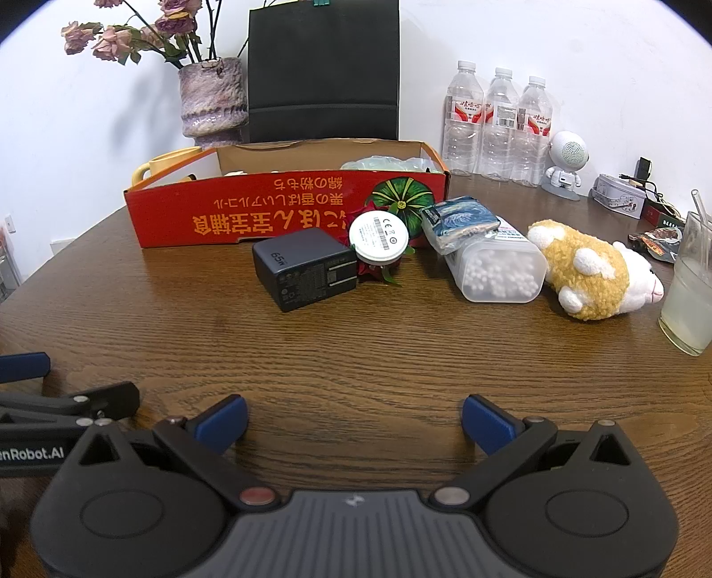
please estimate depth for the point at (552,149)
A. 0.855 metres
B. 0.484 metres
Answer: B
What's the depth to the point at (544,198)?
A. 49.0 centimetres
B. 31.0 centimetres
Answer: A
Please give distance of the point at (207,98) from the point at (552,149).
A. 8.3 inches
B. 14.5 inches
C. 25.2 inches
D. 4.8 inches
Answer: C
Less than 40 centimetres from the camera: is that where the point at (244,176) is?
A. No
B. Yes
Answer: B
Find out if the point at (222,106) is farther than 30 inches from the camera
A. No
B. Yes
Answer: A
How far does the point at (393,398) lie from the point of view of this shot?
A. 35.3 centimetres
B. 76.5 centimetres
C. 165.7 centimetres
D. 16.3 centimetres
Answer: D
